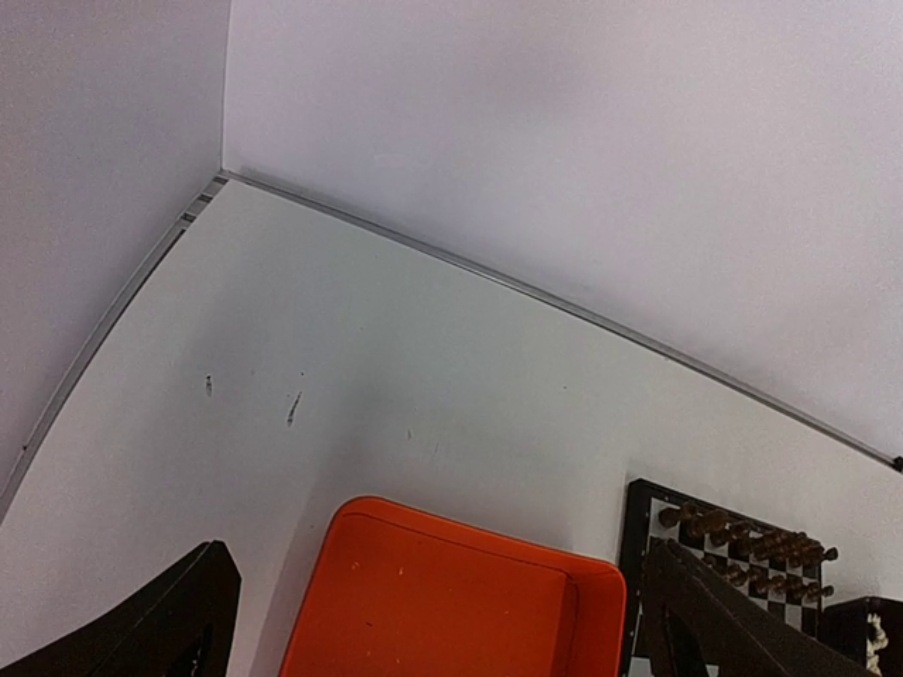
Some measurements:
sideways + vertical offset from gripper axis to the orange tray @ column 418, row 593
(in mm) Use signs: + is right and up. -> -13, -179
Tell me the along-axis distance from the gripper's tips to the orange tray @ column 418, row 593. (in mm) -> 114
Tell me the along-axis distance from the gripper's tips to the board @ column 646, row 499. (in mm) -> 194
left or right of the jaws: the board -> right
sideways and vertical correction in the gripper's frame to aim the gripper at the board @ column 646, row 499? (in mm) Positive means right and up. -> 168, -184
